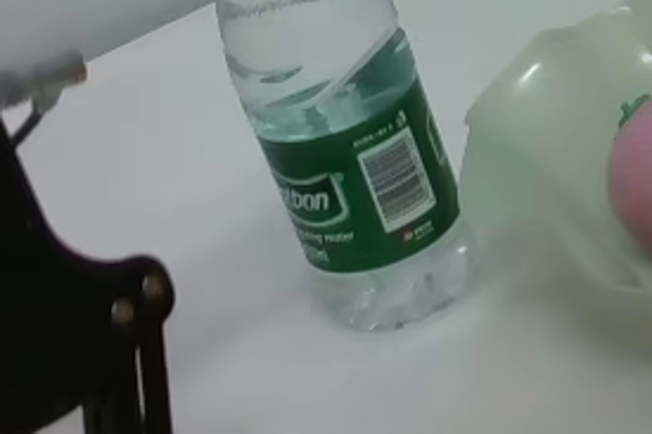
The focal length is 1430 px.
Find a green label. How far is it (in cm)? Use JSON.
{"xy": [371, 190], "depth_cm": 47.4}
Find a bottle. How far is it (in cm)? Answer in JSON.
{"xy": [316, 48], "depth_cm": 45.9}
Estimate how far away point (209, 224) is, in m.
0.61
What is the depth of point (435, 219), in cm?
48.9
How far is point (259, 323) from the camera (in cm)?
53.0
